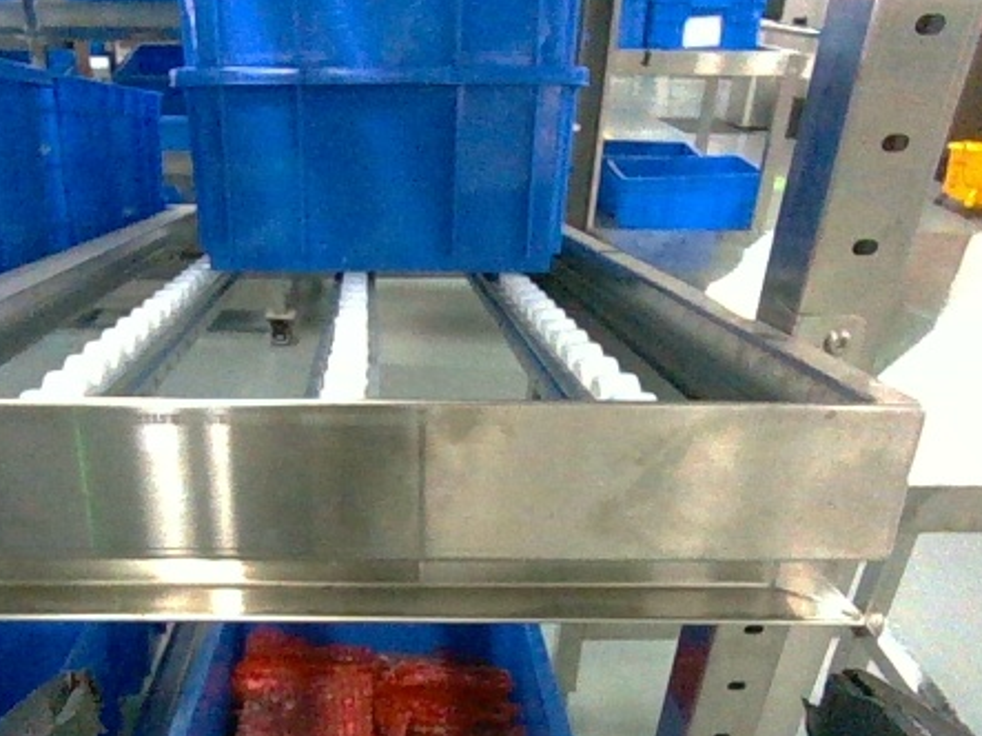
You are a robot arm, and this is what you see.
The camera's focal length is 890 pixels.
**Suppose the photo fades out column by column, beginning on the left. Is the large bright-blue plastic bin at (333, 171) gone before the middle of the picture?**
yes

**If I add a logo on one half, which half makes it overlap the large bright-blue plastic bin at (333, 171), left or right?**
left

